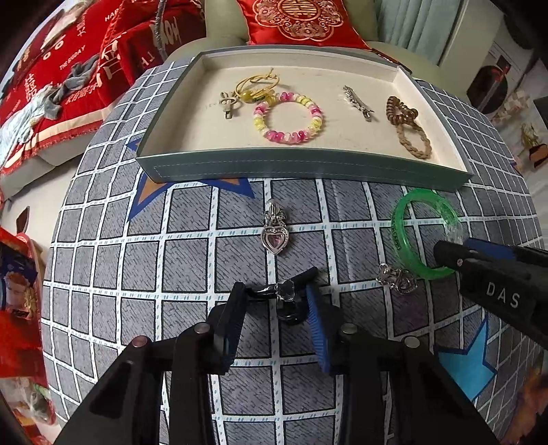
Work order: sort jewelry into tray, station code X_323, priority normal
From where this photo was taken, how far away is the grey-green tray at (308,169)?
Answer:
144 mm
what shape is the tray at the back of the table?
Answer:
The tray is rectangular with rounded corners.
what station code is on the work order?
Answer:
X_323
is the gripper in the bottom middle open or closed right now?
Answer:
Mostly closed, around a small item
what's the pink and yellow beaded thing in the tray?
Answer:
It looks like a beaded bracelet.
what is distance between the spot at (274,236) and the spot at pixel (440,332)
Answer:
151 mm
